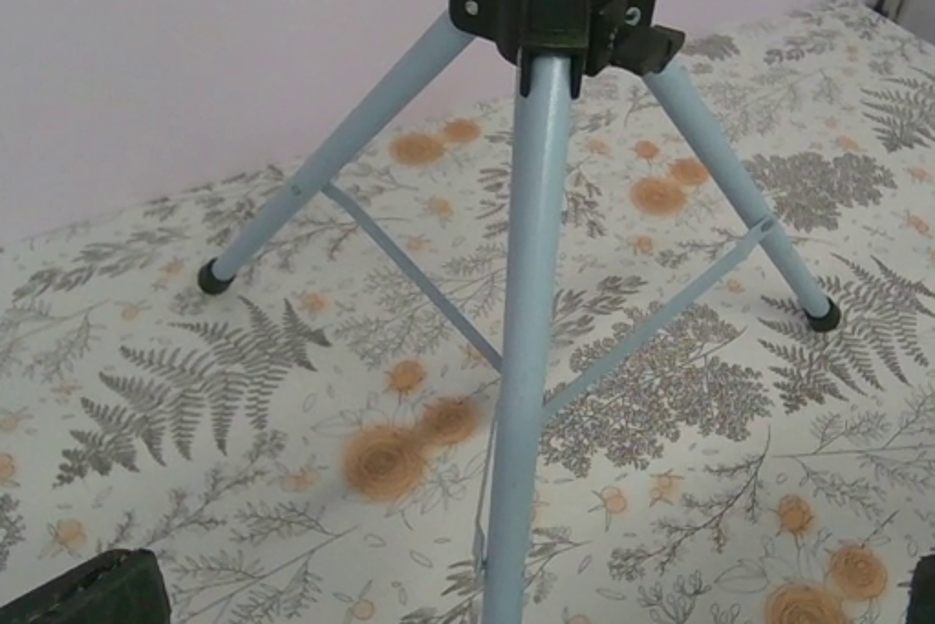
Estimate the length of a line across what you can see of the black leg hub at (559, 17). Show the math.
Actual span ≈ 6.1 cm
Edges: (451, 13), (650, 21)
Apparent span = √((650 - 451)² + (21 - 13)²) = 199 px
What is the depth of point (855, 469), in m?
0.425
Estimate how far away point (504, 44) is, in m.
0.231
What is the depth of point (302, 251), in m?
0.512
